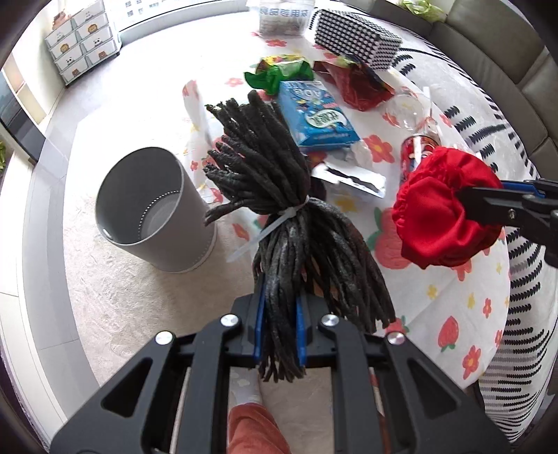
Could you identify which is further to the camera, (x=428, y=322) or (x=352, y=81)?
(x=352, y=81)

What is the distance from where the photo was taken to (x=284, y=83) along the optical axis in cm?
24.5

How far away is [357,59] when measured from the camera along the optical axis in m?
0.229

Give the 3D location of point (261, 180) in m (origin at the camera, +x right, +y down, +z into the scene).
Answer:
(-0.009, -0.022, 0.100)

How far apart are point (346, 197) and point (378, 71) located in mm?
406

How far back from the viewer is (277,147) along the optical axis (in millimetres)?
100

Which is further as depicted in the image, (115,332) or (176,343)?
(115,332)

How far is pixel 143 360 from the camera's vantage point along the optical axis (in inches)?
1.96

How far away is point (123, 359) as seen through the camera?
450 millimetres

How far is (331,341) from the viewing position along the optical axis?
2.71 inches

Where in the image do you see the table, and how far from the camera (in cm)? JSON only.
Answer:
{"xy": [453, 314], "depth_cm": 20.7}

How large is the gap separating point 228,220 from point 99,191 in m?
0.385

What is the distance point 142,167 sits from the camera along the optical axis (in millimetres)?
421

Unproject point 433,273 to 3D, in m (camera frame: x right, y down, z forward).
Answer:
(0.200, 0.061, 0.224)

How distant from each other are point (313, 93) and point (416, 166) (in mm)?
164

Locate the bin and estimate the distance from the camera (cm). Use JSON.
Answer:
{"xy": [153, 210], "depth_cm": 57.7}

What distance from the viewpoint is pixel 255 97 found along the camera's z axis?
9.1 cm

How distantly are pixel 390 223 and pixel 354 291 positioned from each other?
0.177 metres

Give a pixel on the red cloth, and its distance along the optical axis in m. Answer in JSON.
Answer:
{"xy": [443, 210], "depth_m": 0.088}

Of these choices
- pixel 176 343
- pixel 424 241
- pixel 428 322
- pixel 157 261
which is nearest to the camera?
pixel 176 343
